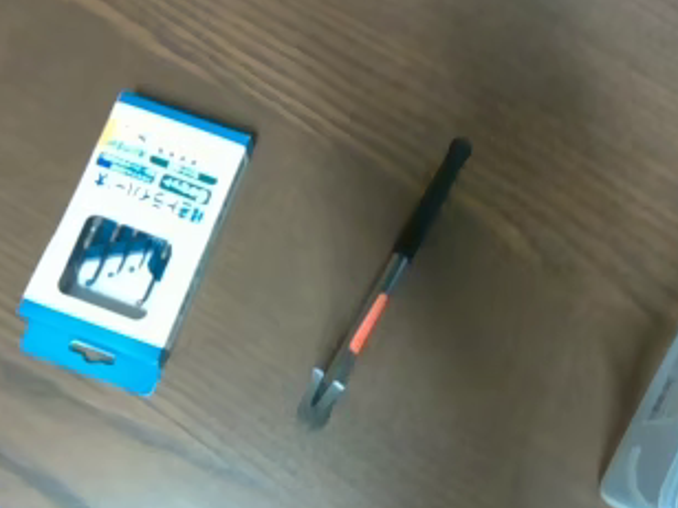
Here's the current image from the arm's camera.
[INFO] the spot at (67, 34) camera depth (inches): 16.8
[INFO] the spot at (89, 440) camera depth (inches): 14.8
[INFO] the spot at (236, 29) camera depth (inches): 17.1
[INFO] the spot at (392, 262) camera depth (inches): 15.5
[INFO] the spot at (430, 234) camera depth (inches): 16.2
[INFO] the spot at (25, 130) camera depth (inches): 16.3
